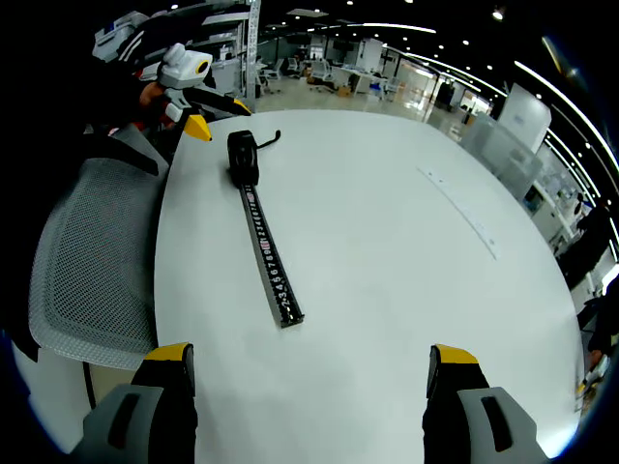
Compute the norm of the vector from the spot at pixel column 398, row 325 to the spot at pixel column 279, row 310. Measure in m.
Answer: Estimated: 0.143 m.
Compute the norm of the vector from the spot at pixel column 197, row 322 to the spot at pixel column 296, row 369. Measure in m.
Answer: Estimated: 0.122 m.
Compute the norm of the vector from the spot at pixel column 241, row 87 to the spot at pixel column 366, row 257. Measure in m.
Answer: Estimated: 1.390 m.
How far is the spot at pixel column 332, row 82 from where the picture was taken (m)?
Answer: It's about 3.454 m away.
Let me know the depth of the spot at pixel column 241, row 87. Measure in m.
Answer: About 0.995 m.
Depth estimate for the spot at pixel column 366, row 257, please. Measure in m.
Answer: Roughly 0.270 m from the viewpoint.
